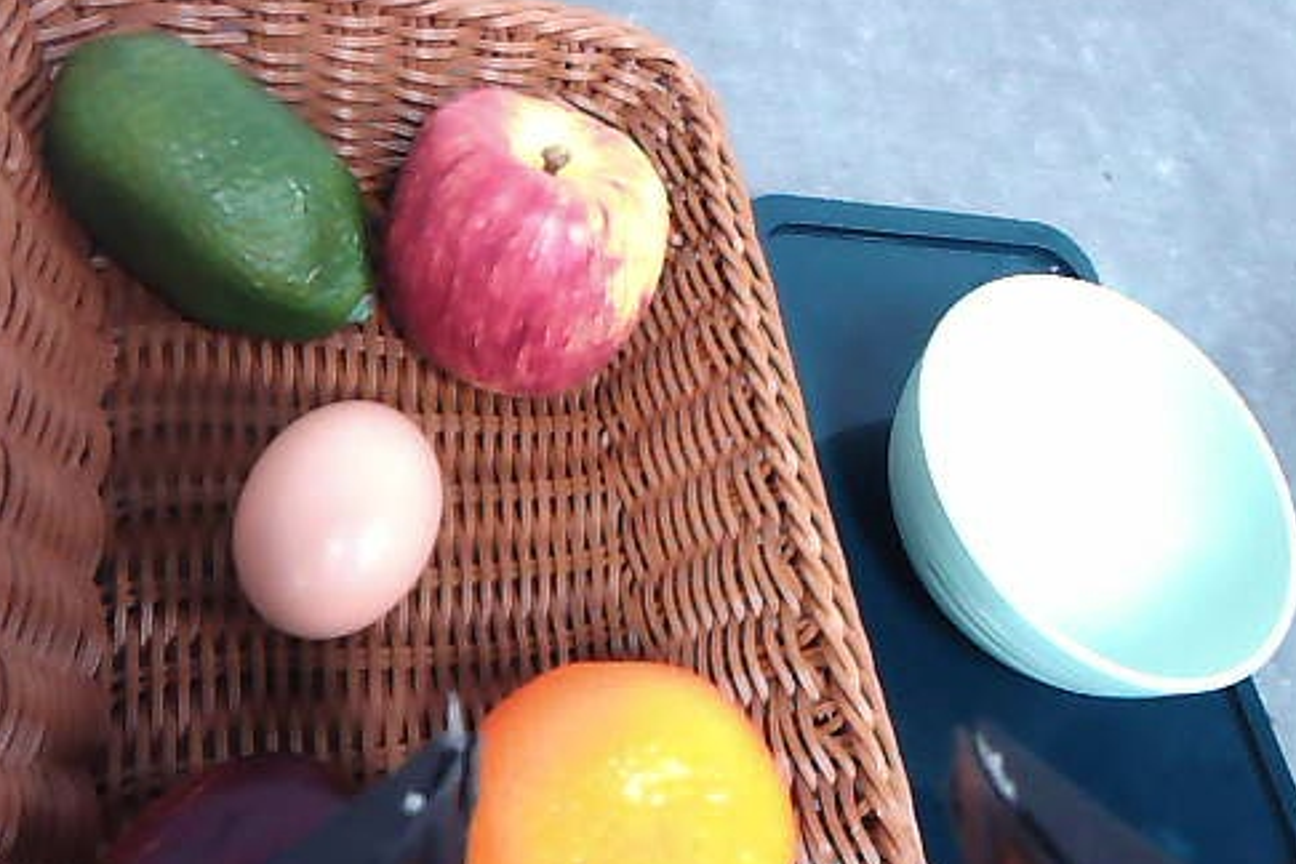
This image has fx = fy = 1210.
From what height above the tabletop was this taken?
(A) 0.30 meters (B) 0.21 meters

A

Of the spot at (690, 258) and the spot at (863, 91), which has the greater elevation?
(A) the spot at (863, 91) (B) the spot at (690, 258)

B

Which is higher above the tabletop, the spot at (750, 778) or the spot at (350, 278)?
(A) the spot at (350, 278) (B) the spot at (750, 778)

B

